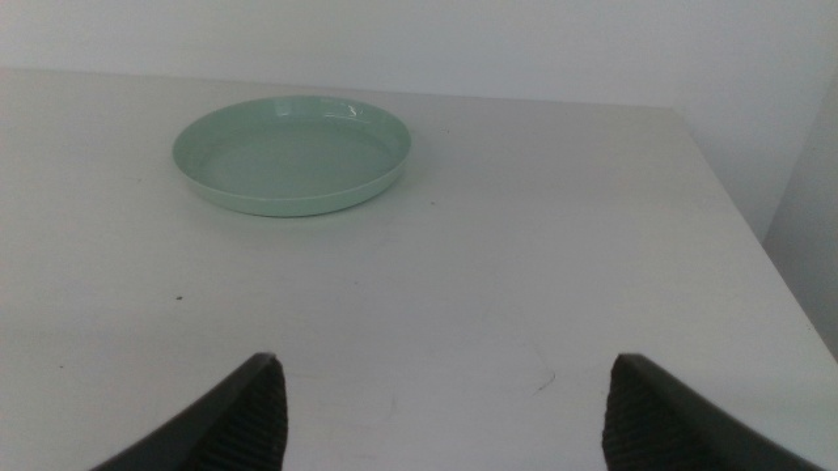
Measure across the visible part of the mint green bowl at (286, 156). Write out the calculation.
Real size ≈ 17.5 cm
Edges: (177, 163), (407, 149)
Size in the image = √((407 − 177)² + (163 − 149)²) = 230 px
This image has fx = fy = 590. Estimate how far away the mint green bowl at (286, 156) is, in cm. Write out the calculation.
Depth = focal length × real size ÷ size in the image = 590 × 17.5 ÷ 230 = 44.9 cm
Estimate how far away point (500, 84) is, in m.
0.605
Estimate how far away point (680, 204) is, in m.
0.450
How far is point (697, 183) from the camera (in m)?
0.479
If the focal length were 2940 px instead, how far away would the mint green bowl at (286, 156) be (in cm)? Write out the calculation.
Depth = focal length × real size ÷ size in the image = 2940 × 17.5 ÷ 230 = 223.7 cm
